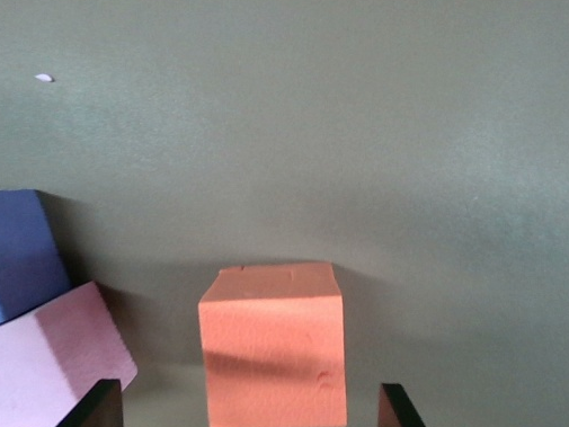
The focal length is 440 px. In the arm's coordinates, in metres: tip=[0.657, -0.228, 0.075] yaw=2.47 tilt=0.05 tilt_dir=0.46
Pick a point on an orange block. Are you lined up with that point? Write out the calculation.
Orange block: at (270, 319)
Where the gripper would land: (255, 379)
Gap right in the image ≈ 0.008 m
Gap up in the image ≈ 0.027 m
Image right, in the arm's axes = (cos(yaw), sin(yaw)) = (cos(2.47), sin(2.47)) = (-0.783, 0.622)
Image up, in the arm's axes = (-sin(yaw), cos(yaw)) = (-0.622, -0.783)
Move = gap right × image right + gap up × image up = 0.008 × (-0.783, 0.622) + 0.027 × (-0.622, -0.783) = (-0.023, -0.016) m
Goal = tip + move = (0.657, -0.228) + (-0.023, -0.016) = (0.634, -0.244) m
Length of the move = √((-0.023)² + (-0.016)²) = 0.028 m
Lined up (within 0.02 m)? 0.028 ≥ 0.02, so no
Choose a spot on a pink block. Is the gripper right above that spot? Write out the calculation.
Pink block: at (12, 379)
Where the gripper would land: (255, 379)
Gap right in the image ≈ -0.107 m
Gap up in the image ≈ -0.001 m
Image right, in the arm's axes = (cos(yaw), sin(yaw)) = (cos(2.47), sin(2.47)) = (-0.783, 0.622)
Image up, in the arm's axes = (-sin(yaw), cos(yaw)) = (-0.622, -0.783)
Move = gap right × image right + gap up × image up = -0.107 × (-0.783, 0.622) + (-0.001) × (-0.622, -0.783) = (0.084, -0.066) m
Goal = tip + move = (0.657, -0.228) + (0.084, -0.066) = (0.741, -0.294) m
Length of the move = √(0.084² + (-0.066)²) = 0.107 m
Lined up (within 0.02 m)? 0.107 ≥ 0.02, so no
